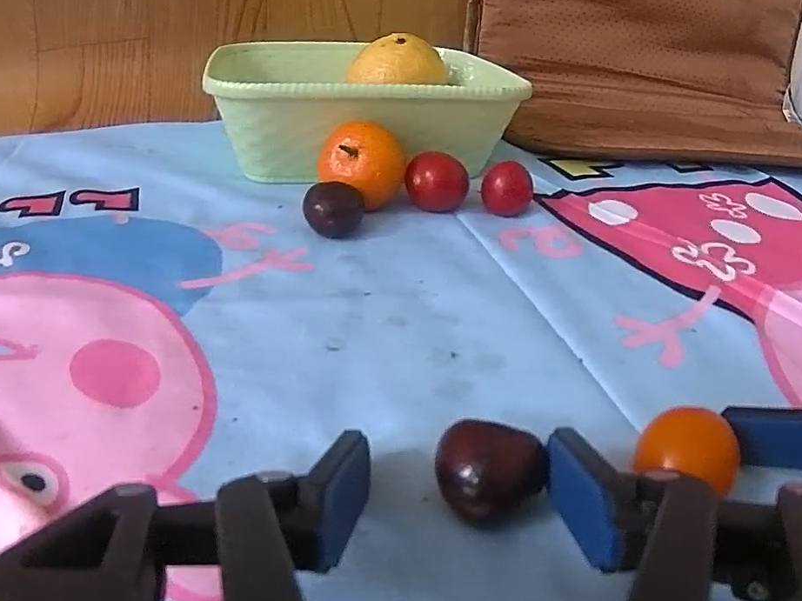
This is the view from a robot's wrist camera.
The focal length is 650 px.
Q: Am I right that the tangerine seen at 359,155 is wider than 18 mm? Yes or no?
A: yes
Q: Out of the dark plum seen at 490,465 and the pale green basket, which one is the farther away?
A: the pale green basket
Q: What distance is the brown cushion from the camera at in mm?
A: 507 mm
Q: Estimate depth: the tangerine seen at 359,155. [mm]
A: 278 mm
